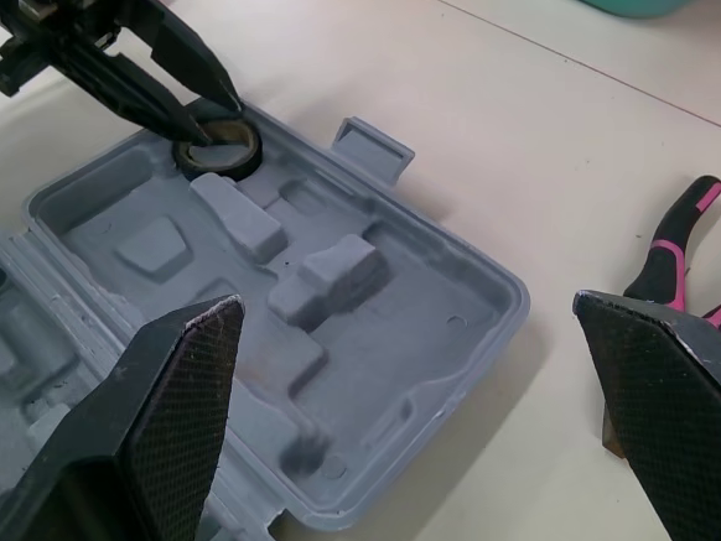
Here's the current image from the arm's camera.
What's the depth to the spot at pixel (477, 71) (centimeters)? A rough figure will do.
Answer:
About 30 cm
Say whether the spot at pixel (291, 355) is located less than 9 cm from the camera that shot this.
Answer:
No
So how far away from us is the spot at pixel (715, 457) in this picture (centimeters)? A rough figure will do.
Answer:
About 6 cm
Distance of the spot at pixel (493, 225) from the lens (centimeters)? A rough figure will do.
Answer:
About 22 cm
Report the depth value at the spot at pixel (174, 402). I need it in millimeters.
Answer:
About 67 mm
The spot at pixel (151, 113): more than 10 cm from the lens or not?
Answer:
Yes
